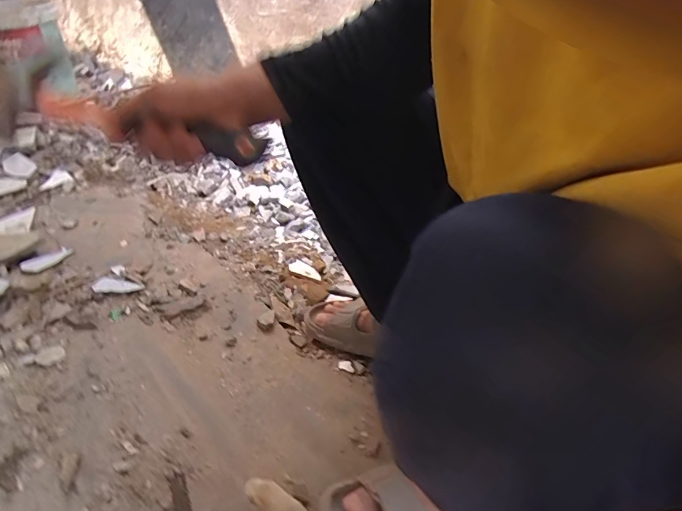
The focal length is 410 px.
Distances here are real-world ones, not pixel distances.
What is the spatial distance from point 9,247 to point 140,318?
1.066 ft

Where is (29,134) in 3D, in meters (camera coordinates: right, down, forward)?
(-0.982, -0.382, 1.167)

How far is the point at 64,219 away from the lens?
2.775ft

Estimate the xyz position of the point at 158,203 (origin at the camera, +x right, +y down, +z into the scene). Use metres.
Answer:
(-0.461, -0.129, 0.972)

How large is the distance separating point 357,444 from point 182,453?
227 mm

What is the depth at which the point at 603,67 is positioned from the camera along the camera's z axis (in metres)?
0.172

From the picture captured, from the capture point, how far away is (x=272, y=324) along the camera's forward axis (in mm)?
682

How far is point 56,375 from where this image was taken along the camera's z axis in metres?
0.564

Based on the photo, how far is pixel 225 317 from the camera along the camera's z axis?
2.273ft

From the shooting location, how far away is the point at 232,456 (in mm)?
508

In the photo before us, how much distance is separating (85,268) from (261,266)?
0.340 m

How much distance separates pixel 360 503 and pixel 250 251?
520mm

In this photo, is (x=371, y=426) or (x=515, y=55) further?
(x=371, y=426)

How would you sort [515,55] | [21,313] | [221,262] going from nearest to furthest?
[515,55] → [21,313] → [221,262]

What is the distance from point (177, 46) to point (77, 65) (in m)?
0.641

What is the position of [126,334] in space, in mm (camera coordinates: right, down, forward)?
(-356, 131, 634)

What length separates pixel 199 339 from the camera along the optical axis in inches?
25.37

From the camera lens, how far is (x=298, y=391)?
60.0cm

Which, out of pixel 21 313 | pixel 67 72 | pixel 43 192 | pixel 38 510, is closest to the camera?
pixel 38 510

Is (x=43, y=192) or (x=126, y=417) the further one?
(x=43, y=192)

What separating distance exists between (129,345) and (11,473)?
8.51 inches

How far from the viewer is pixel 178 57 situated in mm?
1649

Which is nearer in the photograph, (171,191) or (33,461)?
(33,461)
